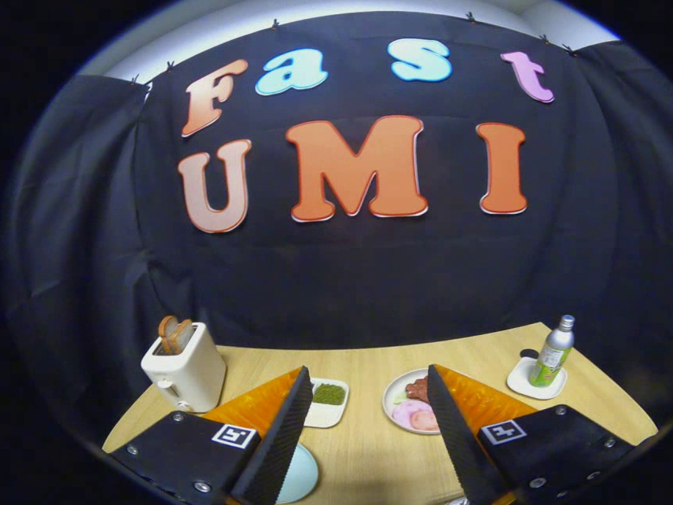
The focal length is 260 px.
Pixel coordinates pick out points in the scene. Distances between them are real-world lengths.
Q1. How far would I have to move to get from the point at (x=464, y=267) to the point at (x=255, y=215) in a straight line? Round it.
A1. about 25 in

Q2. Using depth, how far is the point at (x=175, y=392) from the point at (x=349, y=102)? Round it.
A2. about 36 in

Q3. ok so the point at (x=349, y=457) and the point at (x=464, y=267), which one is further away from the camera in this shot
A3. the point at (x=464, y=267)

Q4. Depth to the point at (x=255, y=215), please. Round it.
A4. about 29 in

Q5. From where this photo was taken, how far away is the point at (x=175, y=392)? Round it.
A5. about 15 in

